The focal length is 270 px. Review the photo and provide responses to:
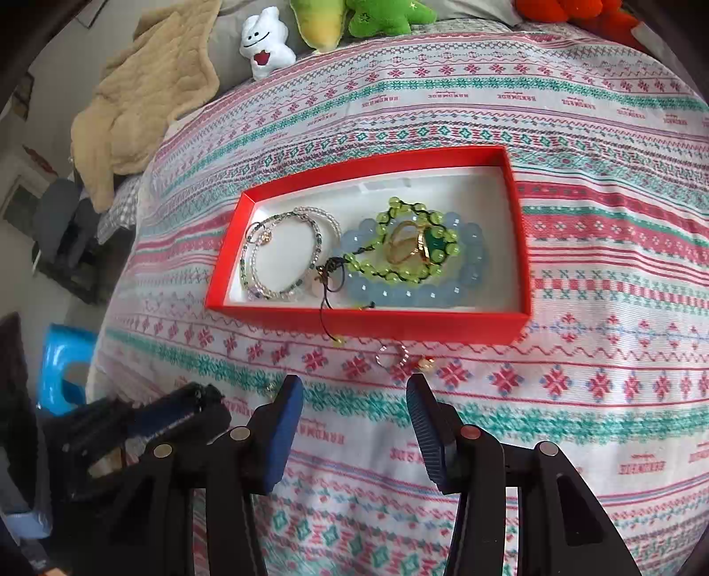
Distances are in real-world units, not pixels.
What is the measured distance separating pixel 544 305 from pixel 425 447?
0.350ft

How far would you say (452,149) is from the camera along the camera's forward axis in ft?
0.389

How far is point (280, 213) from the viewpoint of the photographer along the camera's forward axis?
0.178 metres

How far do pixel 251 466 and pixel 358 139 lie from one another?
0.242 meters

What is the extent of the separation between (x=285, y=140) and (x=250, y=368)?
24.9 centimetres

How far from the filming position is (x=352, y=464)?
144 millimetres

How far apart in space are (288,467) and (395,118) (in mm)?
301

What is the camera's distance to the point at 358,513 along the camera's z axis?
13.0cm

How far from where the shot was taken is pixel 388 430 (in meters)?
0.141

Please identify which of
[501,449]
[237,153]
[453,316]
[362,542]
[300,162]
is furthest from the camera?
[237,153]

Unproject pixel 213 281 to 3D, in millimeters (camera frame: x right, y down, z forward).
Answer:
(-94, -20, 162)

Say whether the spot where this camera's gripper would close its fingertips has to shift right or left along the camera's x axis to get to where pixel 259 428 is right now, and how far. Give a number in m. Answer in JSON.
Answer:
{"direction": "left", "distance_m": 0.033}

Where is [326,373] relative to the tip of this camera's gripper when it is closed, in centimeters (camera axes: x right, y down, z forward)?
(-1.9, 0.2, 3.6)

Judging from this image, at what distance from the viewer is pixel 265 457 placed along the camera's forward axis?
0.220 ft

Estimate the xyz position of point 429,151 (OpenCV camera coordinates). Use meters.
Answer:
(0.039, -0.086, 0.125)

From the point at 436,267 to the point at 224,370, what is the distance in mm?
181

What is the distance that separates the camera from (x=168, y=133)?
42.2 centimetres

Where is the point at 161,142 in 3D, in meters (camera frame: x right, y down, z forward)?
(-0.467, -0.406, 0.436)

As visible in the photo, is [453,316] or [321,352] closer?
[453,316]

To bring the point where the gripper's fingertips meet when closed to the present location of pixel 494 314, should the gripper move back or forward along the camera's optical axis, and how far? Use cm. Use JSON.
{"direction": "back", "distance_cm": 3.8}

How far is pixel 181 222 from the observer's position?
0.309 meters

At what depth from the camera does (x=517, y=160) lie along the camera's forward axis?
0.153 meters

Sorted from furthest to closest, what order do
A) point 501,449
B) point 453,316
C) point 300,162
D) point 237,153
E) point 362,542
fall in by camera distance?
1. point 237,153
2. point 300,162
3. point 362,542
4. point 453,316
5. point 501,449

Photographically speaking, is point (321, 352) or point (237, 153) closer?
point (321, 352)

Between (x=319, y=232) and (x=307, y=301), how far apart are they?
4.6 centimetres

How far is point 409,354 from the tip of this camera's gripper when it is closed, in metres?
0.038
